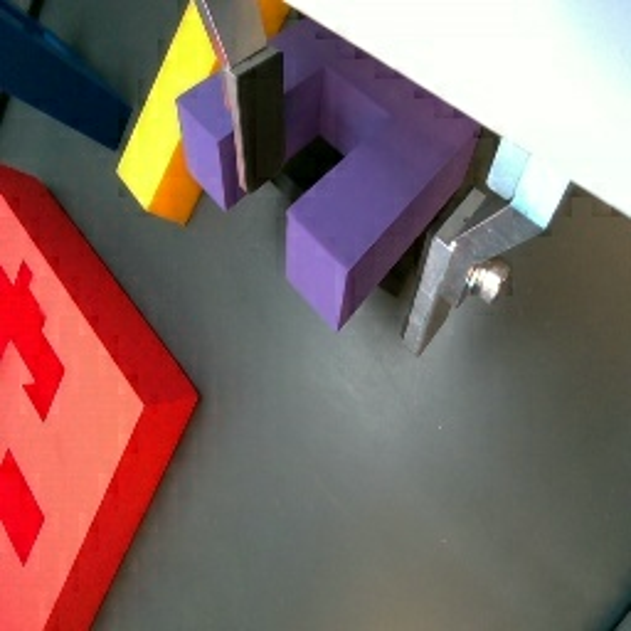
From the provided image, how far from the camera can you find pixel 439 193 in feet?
0.58

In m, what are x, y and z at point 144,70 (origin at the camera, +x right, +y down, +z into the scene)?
(-0.131, -0.149, 0.305)

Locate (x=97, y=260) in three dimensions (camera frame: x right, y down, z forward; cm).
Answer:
(-16.9, -3.5, 30.8)

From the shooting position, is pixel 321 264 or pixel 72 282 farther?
pixel 72 282

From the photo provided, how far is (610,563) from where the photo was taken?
177 millimetres

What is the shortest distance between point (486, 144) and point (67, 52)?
11.92 inches

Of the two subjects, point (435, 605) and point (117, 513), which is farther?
point (117, 513)

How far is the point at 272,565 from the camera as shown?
0.24m

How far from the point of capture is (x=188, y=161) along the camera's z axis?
7.35 inches

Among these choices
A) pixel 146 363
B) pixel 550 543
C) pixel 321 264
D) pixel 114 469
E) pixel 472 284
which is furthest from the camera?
pixel 146 363

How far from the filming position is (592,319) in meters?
0.18

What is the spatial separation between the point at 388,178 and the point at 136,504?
235 millimetres

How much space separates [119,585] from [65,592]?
2.01 inches

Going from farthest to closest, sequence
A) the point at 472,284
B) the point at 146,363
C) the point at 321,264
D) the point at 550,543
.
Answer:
the point at 146,363 > the point at 550,543 > the point at 321,264 > the point at 472,284

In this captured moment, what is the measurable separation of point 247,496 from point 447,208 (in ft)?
0.60

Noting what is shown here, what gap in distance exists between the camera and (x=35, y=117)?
0.36m

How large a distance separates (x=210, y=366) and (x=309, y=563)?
0.380ft

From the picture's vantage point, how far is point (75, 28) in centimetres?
34.0

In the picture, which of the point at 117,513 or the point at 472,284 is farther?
the point at 117,513

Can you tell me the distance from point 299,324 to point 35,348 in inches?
8.41

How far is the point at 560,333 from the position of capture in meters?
0.19

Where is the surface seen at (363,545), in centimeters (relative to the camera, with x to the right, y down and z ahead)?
(3.2, 9.9, 22.2)

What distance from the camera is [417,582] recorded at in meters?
0.21
